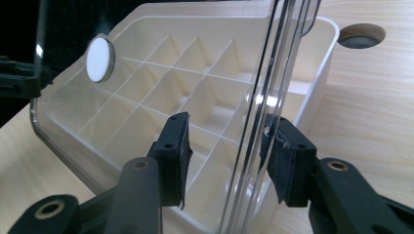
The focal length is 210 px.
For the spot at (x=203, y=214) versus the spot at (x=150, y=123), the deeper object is the spot at (x=150, y=123).
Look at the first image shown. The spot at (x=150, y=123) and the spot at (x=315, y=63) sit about 19.7 cm from each other.
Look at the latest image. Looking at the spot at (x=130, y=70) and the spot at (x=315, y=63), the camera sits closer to the spot at (x=315, y=63).
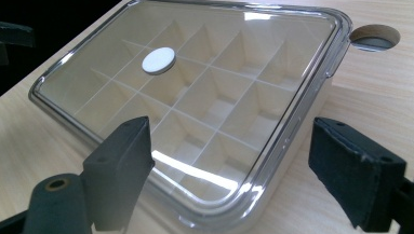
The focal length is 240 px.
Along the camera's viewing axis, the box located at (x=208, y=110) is 27.5 cm out.
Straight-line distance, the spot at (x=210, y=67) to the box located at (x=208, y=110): 5.2 cm.
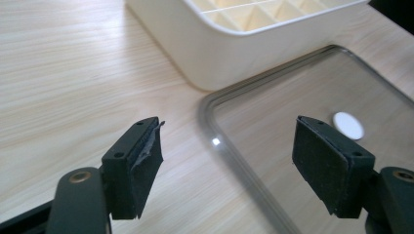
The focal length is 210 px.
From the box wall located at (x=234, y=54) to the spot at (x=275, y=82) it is 10.2 cm.
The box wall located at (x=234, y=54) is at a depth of 17.2 cm.
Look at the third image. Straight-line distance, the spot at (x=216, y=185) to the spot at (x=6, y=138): 15.7 cm.
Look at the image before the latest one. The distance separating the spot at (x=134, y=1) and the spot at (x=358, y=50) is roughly 30.4 cm.
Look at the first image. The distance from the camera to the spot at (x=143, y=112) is 24.8 cm.
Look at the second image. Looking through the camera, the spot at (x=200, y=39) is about 30.3 cm away.
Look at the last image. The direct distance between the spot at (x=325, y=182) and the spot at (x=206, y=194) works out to 10.4 cm.
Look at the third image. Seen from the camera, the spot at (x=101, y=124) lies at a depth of 17.3 cm.
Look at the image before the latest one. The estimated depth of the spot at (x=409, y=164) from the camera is 18.4 cm.
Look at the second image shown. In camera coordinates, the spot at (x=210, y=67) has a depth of 25.0 cm.
